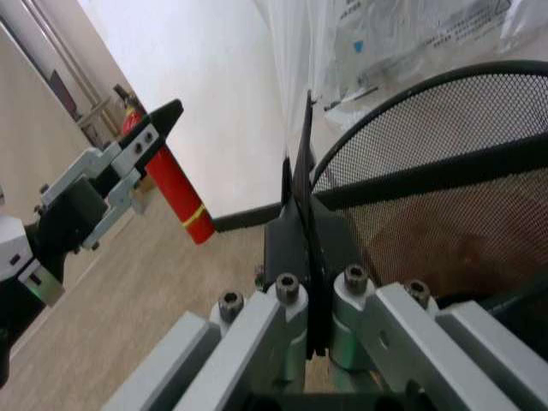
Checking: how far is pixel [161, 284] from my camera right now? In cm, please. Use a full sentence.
The estimated depth of pixel [161, 284] from the camera is 106.8 cm.
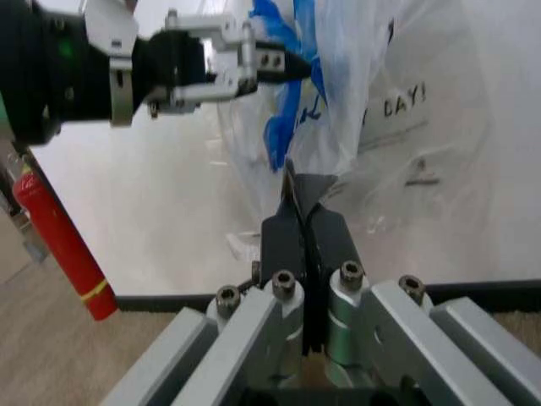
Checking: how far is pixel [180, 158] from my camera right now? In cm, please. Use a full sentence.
The estimated depth of pixel [180, 158] from the camera is 58.8 cm.
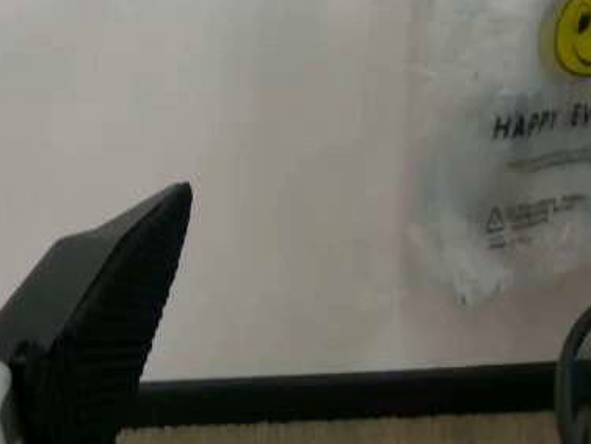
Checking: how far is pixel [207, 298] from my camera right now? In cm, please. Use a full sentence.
The estimated depth of pixel [207, 298] from the camera is 58.2 cm.
